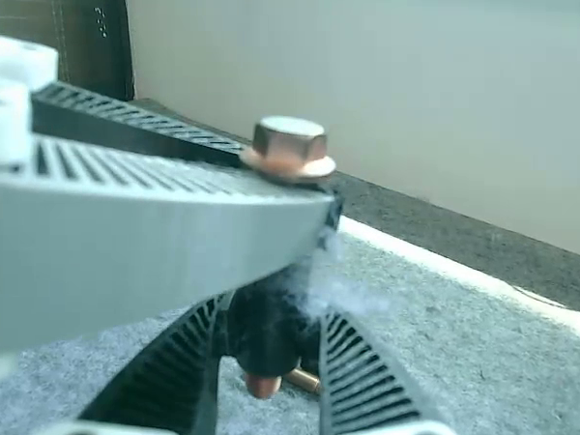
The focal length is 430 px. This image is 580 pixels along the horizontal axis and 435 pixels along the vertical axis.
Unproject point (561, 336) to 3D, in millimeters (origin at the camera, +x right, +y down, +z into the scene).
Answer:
(198, 87, 317)

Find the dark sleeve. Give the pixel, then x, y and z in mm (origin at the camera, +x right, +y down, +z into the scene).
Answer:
(265, 333), at (-6, 29, 109)

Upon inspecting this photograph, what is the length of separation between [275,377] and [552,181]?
0.396 meters

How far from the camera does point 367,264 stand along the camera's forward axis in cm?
37.8

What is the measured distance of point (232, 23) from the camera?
581 mm

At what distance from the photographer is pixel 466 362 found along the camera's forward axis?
0.949 feet

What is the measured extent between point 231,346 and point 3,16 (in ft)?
2.273

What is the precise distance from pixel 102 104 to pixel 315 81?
466 millimetres

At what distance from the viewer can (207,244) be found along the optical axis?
0.065 metres

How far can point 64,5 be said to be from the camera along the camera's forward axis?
64.6cm

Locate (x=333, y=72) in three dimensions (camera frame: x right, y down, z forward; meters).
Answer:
(0.052, -0.170, 0.513)

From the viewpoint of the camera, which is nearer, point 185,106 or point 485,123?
point 485,123

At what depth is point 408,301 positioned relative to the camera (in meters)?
0.339

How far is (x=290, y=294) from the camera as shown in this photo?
0.349ft

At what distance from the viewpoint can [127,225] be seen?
0.054 metres

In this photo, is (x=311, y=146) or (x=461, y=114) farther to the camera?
(x=461, y=114)

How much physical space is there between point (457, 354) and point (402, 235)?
0.152 meters

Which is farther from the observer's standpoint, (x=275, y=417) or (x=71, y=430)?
(x=275, y=417)
